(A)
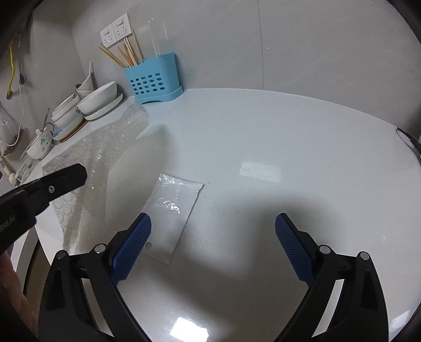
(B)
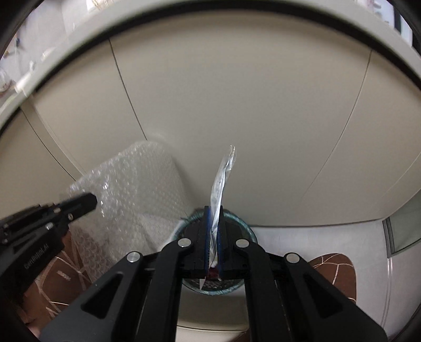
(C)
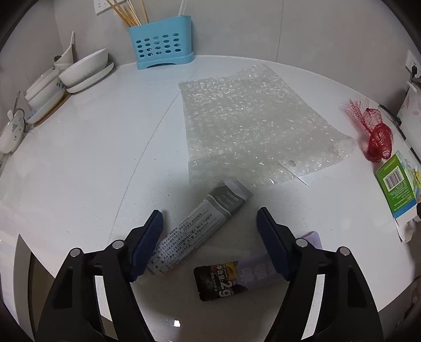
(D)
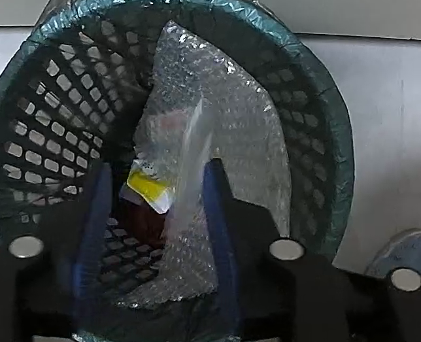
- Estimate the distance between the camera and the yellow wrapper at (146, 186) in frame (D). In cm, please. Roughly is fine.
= 43
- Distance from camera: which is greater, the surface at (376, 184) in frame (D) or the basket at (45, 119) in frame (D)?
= surface at (376, 184) in frame (D)
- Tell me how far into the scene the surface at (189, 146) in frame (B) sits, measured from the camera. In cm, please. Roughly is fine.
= 32
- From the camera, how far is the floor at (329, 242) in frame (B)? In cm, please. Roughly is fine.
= 61
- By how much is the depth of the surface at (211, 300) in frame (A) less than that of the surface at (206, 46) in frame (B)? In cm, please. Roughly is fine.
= 6
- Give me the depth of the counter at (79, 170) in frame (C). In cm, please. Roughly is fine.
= 16
